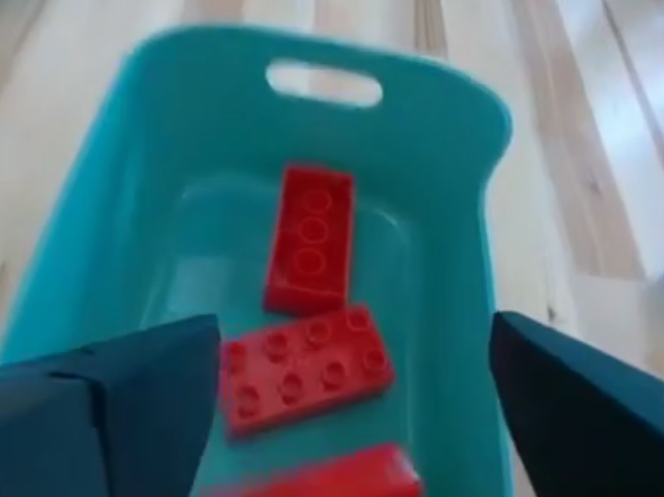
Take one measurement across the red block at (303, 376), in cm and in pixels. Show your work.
True size ≈ 3.4 cm
Endpoints: (288, 323), (315, 414)
Size in pixels = √((315 − 288)² + (414 − 323)²) = 95 px
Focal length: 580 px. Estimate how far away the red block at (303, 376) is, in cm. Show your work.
Distance from the camera = focal length × true size ÷ size in pixels = 580 × 3.4 ÷ 95 = 20.8 cm
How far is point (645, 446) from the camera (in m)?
0.063
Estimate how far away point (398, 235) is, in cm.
27.4
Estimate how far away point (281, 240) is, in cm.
24.1
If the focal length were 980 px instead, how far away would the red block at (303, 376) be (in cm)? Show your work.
Distance from the camera = focal length × true size ÷ size in pixels = 980 × 3.4 ÷ 95 = 35.1 cm
